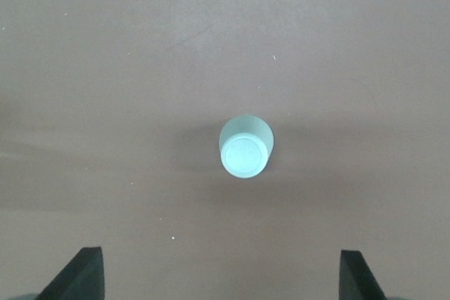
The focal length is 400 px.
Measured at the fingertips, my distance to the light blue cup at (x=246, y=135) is 317 millimeters.
